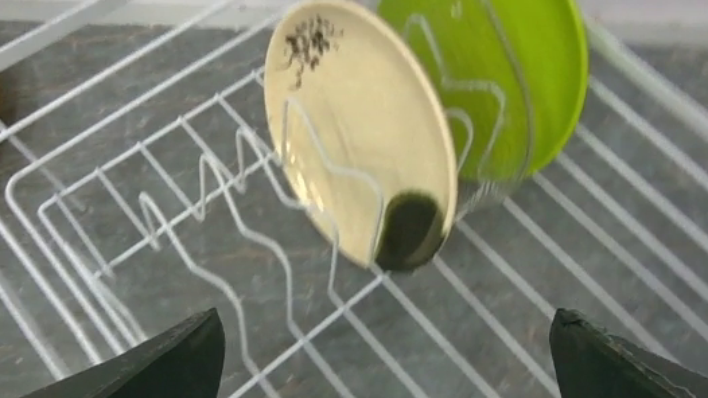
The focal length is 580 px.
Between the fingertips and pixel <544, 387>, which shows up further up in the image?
the fingertips
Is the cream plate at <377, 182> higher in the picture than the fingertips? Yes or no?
yes
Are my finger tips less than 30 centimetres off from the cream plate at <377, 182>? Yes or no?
yes
